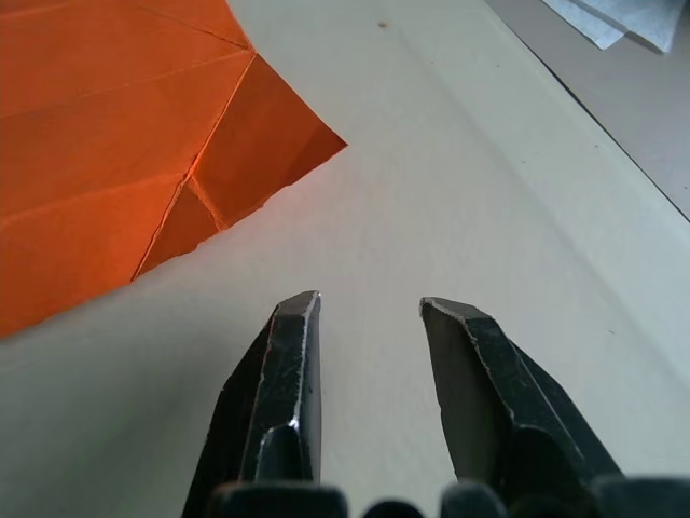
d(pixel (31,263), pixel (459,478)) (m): 0.123
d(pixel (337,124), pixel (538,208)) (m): 0.084
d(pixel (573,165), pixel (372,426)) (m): 0.137
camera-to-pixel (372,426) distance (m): 0.118
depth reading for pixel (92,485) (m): 0.093
